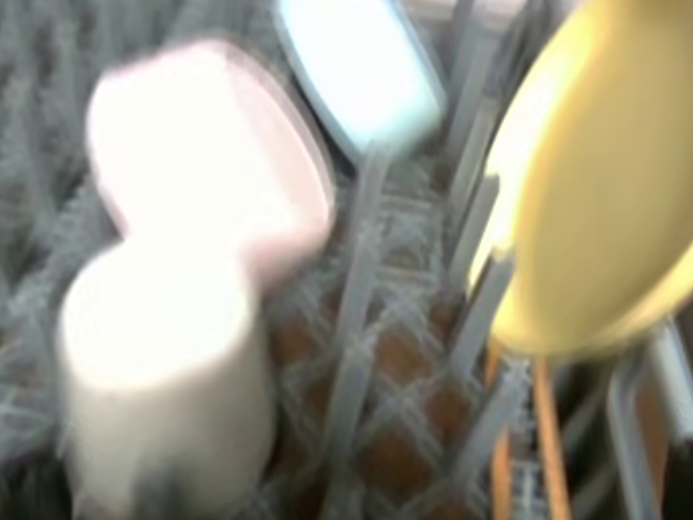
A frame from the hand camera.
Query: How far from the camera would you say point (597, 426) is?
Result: 26.5 cm, roughly.
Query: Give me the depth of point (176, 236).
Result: Depth: 23.7 cm.
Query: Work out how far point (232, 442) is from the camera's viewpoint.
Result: 21.7 cm.
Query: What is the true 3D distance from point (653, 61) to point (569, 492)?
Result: Around 19.1 cm, point to point.
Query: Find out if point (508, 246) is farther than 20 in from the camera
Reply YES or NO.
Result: NO
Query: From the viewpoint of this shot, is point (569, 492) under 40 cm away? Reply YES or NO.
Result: YES
